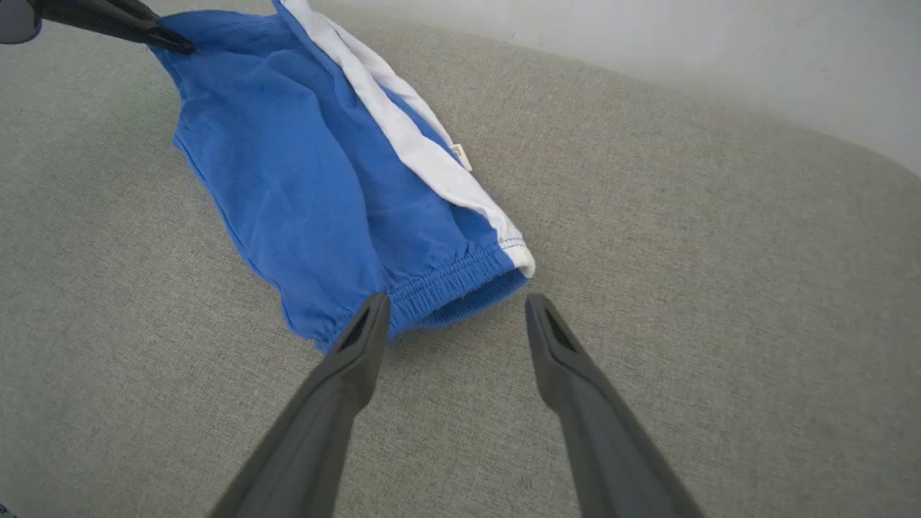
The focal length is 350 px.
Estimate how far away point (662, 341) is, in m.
0.203
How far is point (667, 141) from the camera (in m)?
0.271
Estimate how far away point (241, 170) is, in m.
0.230
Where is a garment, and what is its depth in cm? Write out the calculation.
Position in the image: (311, 139)
Endpoints: (227, 229), (420, 98)
Apparent span = √((420 - 227)² + (229 - 98)²) = 233 px
Actual span ≈ 15.9 cm
Distance from the camera = focal length × actual span / apparent span = 350 × 15.9 / 233 = 23.9 cm
